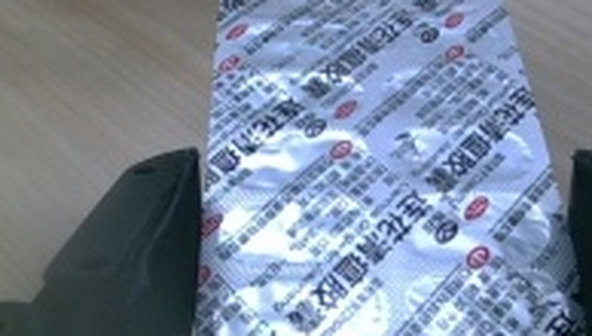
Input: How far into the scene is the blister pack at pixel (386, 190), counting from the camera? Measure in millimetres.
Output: 91
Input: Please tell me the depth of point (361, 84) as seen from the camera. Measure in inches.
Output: 4.0
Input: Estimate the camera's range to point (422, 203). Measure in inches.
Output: 3.5
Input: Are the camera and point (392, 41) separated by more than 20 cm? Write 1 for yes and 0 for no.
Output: 0
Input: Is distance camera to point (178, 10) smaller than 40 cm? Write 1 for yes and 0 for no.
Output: 1
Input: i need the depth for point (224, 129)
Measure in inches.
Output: 3.8
